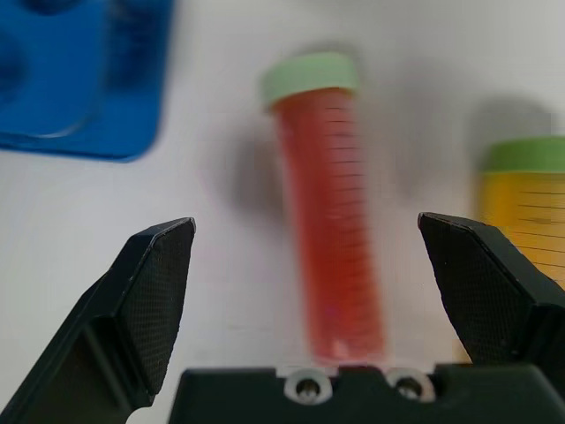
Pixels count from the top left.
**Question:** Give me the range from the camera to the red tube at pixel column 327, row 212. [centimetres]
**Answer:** approx. 11.5 centimetres

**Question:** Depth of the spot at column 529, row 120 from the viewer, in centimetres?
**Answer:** approx. 14.1 centimetres

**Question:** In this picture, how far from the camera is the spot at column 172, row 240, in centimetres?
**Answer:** approx. 8.7 centimetres

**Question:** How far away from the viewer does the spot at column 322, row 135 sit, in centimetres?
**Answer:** approx. 11.3 centimetres

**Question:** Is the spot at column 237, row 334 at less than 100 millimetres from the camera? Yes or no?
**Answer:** no

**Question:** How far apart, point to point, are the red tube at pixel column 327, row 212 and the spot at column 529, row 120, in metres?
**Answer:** approx. 0.099 metres

